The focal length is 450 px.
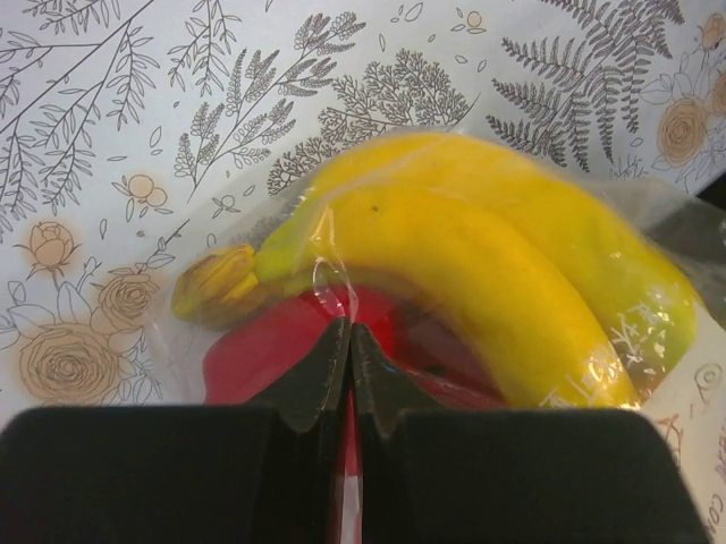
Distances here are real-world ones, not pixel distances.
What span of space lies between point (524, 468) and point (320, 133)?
0.643ft

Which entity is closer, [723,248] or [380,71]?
[723,248]

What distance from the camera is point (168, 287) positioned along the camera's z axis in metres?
0.205

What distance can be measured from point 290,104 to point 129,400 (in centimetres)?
16.0

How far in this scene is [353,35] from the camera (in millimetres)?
201

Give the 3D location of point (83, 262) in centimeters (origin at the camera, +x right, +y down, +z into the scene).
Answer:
(-11.8, -0.6, 19.2)

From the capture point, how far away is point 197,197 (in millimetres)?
199

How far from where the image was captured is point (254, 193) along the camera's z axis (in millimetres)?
206

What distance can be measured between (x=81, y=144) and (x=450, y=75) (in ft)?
0.559

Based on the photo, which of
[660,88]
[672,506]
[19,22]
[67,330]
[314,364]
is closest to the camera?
[672,506]

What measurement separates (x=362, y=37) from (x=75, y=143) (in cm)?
13.1

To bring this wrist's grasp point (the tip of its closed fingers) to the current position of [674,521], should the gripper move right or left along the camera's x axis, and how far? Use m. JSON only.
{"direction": "right", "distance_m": 0.022}

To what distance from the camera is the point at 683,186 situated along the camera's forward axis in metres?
0.285

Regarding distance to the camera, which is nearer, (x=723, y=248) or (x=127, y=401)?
(x=723, y=248)

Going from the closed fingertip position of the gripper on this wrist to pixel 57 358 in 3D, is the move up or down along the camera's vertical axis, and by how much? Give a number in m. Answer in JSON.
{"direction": "down", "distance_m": 0.019}

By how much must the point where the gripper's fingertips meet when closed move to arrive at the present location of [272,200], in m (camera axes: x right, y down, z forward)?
(-0.037, -0.054, 0.060)

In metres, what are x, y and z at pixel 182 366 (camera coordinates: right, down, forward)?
(-0.082, 0.043, 0.212)

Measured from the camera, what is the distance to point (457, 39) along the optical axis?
0.215 m

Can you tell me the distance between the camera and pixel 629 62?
0.248m

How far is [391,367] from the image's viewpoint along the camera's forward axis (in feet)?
0.328

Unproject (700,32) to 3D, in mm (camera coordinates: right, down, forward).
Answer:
(202, -142, 257)

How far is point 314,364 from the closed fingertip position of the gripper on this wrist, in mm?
48

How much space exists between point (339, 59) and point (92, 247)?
138mm

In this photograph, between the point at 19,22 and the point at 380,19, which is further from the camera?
the point at 380,19

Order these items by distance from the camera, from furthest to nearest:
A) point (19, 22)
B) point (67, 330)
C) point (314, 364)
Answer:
point (67, 330), point (19, 22), point (314, 364)

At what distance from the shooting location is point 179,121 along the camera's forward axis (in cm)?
18.9
